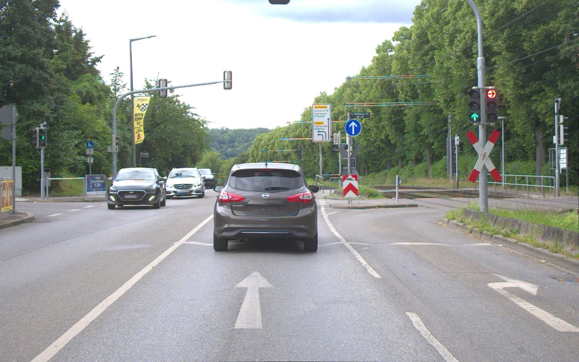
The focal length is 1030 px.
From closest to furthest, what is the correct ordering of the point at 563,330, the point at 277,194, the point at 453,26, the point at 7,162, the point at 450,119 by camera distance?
the point at 563,330 → the point at 277,194 → the point at 7,162 → the point at 453,26 → the point at 450,119

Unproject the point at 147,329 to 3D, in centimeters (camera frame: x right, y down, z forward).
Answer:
(-129, 139, 948)

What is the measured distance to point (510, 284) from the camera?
13037mm

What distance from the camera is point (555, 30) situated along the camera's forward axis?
163 feet

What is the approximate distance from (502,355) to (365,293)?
3720 millimetres

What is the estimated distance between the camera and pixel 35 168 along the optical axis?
49428 millimetres

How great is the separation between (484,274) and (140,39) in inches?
2552

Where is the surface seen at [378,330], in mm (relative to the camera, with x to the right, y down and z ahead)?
(835, 1401, 9514)

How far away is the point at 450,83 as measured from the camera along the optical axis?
2727 inches

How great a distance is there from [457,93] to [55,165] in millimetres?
29593

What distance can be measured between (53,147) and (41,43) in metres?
6.87

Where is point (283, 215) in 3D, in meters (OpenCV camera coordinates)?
(-0.06, 0.61, 16.66)

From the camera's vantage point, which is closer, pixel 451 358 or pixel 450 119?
pixel 451 358

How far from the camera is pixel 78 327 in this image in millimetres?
9511

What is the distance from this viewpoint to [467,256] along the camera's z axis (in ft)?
56.0

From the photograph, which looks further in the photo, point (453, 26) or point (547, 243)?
point (453, 26)

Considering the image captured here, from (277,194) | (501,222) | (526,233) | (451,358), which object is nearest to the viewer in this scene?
(451,358)

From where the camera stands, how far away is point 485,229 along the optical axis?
72.3ft

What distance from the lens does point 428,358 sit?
8017 millimetres

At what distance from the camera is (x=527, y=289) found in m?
12.6

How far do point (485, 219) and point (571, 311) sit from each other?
13.2 meters

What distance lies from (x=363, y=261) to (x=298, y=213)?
4.98 ft

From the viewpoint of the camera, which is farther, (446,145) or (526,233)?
(446,145)
